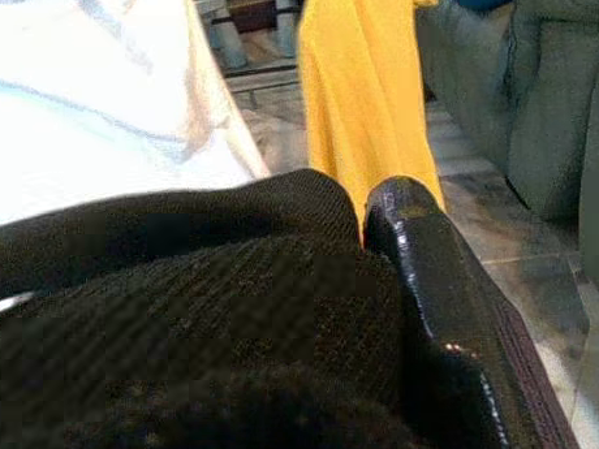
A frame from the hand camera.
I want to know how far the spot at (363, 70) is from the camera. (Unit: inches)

23.7 in.

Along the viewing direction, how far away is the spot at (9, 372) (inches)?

2.9 in.

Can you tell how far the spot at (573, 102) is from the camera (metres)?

0.852 m.

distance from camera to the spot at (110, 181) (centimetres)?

74.4 cm.

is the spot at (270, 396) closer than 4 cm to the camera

No.

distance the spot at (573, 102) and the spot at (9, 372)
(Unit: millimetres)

949 mm.

